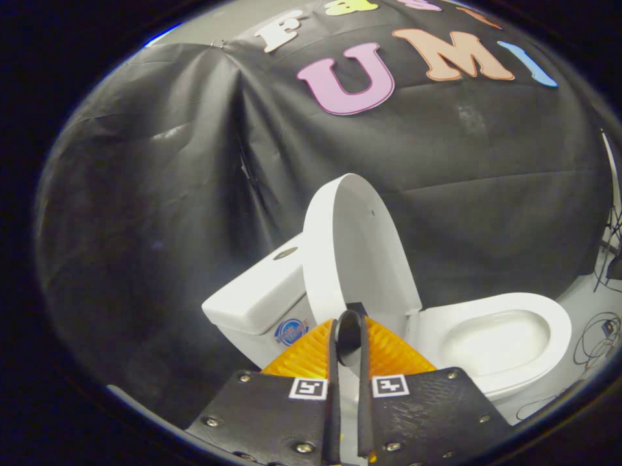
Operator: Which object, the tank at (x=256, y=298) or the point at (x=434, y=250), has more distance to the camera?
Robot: The point at (x=434, y=250)
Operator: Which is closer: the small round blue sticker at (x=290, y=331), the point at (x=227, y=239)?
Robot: The small round blue sticker at (x=290, y=331)
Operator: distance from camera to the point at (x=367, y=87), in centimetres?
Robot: 53.4 centimetres
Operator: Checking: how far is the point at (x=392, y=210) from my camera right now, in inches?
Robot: 26.1 inches
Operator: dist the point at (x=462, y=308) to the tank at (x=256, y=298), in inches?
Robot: 17.8 inches
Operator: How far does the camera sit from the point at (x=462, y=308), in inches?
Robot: 14.6 inches
